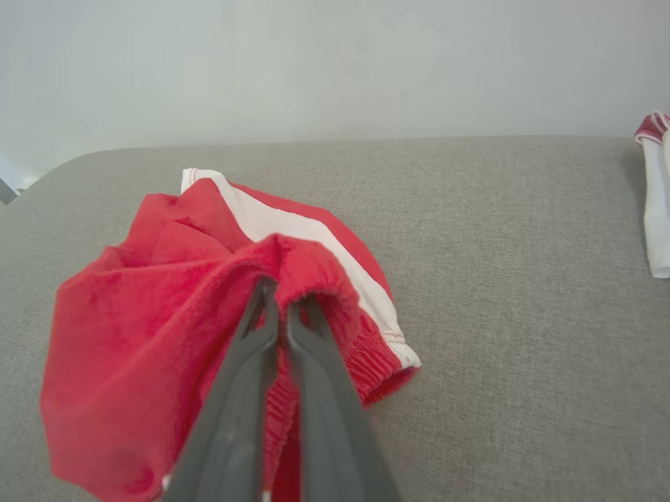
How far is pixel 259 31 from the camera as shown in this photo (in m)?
0.433

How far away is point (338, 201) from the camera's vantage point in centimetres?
27.8

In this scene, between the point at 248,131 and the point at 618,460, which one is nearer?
the point at 618,460

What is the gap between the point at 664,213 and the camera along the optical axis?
208mm

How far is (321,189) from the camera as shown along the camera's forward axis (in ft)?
0.958

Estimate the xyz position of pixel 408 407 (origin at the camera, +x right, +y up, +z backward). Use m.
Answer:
(0.035, -0.074, -0.168)

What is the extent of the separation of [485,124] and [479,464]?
1.344 feet

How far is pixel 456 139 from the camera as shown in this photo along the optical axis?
1.091ft

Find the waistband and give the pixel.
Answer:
(372, 361)

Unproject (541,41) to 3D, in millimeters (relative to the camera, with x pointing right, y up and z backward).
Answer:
(214, 218, -370)

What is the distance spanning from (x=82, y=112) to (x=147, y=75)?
0.735 feet

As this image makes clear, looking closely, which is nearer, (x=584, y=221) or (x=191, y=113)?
(x=584, y=221)

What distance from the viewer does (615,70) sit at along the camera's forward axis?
1.221 feet

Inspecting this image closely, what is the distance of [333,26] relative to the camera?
1.337 ft

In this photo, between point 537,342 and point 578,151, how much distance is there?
0.190 meters

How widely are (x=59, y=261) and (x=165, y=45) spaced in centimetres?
37.3

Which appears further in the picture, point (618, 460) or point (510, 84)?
point (510, 84)

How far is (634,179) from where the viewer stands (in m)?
0.253
